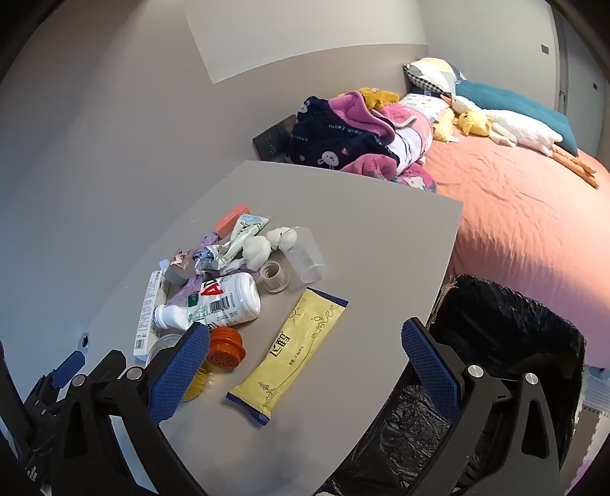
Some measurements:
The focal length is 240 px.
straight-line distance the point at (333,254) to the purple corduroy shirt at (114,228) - purple corduroy shirt not found
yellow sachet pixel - (289,347)
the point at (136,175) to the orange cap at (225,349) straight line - 37.8 centimetres
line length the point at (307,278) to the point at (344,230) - 8.8 centimetres
